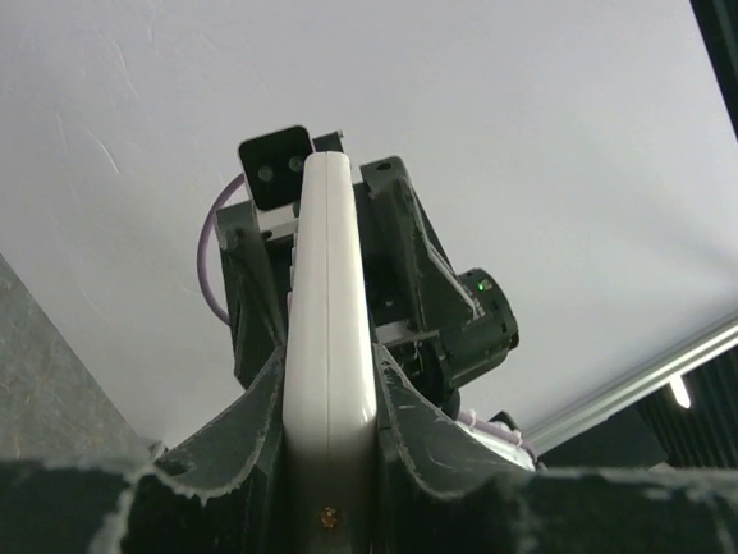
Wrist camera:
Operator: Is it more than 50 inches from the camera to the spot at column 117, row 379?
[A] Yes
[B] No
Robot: B
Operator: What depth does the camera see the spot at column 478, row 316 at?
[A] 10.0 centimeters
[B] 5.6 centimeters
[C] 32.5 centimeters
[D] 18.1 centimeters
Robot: C
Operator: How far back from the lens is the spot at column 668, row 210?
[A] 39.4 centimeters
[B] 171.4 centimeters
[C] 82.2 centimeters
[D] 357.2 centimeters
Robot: C
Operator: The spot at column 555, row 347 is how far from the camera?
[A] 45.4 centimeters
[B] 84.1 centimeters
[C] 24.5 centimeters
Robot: B
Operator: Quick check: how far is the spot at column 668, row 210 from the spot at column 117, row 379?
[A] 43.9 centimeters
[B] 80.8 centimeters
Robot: B
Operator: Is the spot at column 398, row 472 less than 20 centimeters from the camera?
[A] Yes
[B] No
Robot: A
